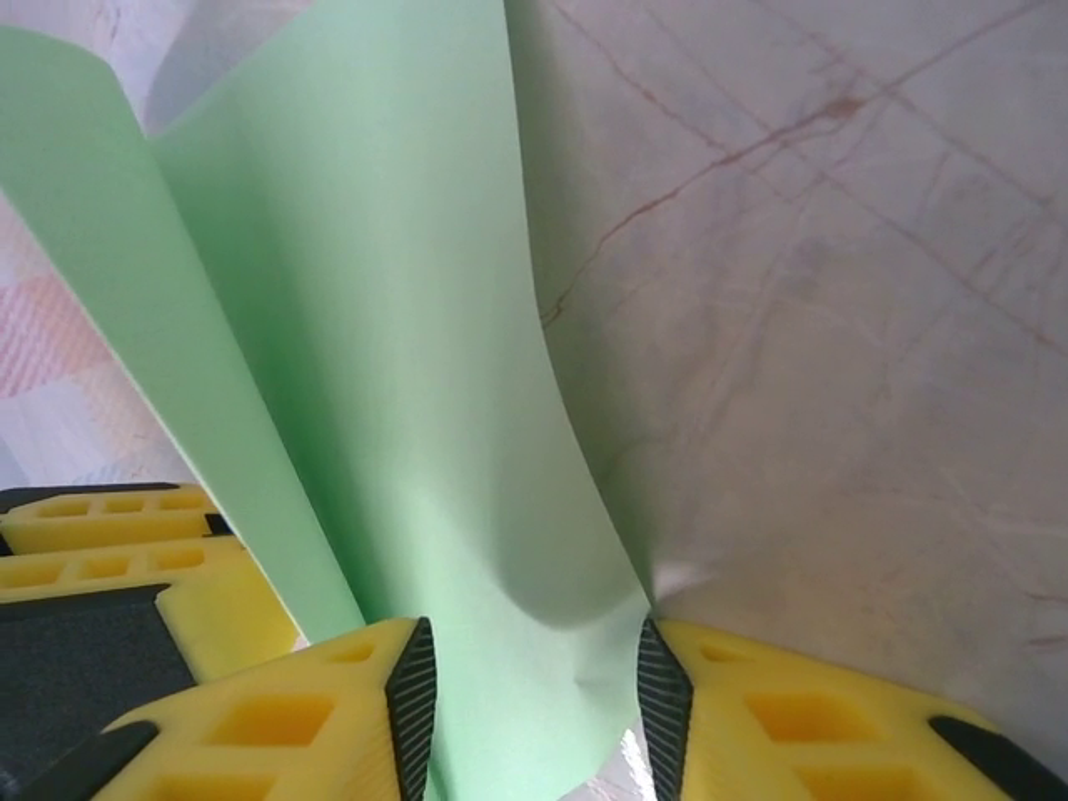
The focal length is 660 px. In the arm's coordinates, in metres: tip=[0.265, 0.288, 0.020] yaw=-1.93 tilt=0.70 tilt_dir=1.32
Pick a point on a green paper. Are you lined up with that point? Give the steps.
Green paper: at (342, 176)
Where the gripper would land if lowered vertically: (574, 612)
Offset right in the picture ≈ -0.041 m
Offset up in the picture ≈ 0.060 m
Picture right, in the arm's axes = (cos(yaw), sin(yaw)) = (cos(-1.93), sin(-1.93)) = (-0.352, -0.936)
Picture up, in the arm's axes = (-sin(yaw), cos(yaw)) = (0.936, -0.352)
Move = offset right · picture right + offset up · picture up = -0.041 · (-0.352, -0.936) + 0.060 · (0.936, -0.352) = (0.071, 0.017) m
Goal = tip + move = (0.265, 0.288) + (0.071, 0.017) = (0.336, 0.305) m
Distance to move = √(0.071² + 0.017²) = 0.073 m
Lined up (within 0.02 m)? 0.073 ≥ 0.02, so no
